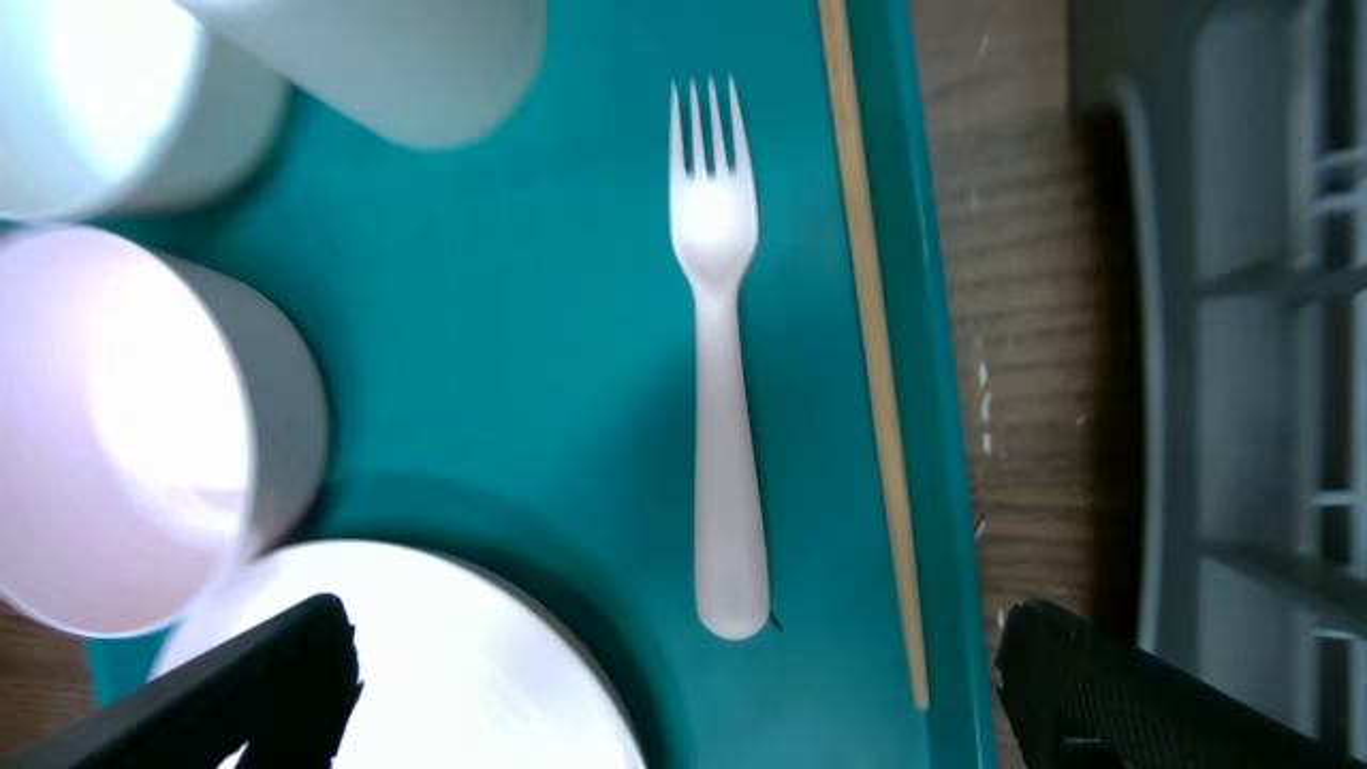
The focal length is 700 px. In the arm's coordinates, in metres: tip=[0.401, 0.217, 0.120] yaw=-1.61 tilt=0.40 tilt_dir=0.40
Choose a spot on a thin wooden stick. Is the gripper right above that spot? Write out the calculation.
Thin wooden stick: at (851, 110)
Spot straight below the gripper: (745, 471)
Offset right in the picture: about 0.028 m
Offset up in the picture: about 0.104 m
Picture right, in the arm's axes = (cos(yaw), sin(yaw)) = (cos(-1.61), sin(-1.61)) = (-0.039, -0.999)
Picture up, in the arm's axes = (-sin(yaw), cos(yaw)) = (0.999, -0.039)
Move = offset right * picture right + offset up * picture up = 0.028 * (-0.039, -0.999) + 0.104 * (0.999, -0.039) = (0.103, -0.032) m
Goal = tip + move = (0.401, 0.217) + (0.103, -0.032) = (0.504, 0.185) m
Distance to move = sqrt(0.103^2 + (-0.032)^2) = 0.108 m
Lined up (within 0.02 m)? 0.108 >= 0.02, so no
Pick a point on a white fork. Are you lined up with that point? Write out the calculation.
White fork: at (714, 210)
Spot straight below the gripper: (745, 471)
Offset right in the picture: about -0.010 m
Offset up in the picture: about 0.078 m
Picture right, in the arm's axes = (cos(yaw), sin(yaw)) = (cos(-1.61), sin(-1.61)) = (-0.039, -0.999)
Picture up, in the arm's axes = (-sin(yaw), cos(yaw)) = (0.999, -0.039)
Move = offset right * picture right + offset up * picture up = -0.010 * (-0.039, -0.999) + 0.078 * (0.999, -0.039) = (0.078, 0.007) m
Goal = tip + move = (0.401, 0.217) + (0.078, 0.007) = (0.479, 0.224) m
Distance to move = sqrt(0.078^2 + 0.007^2) = 0.078 m
Lined up (within 0.02 m)? 0.078 >= 0.02, so no
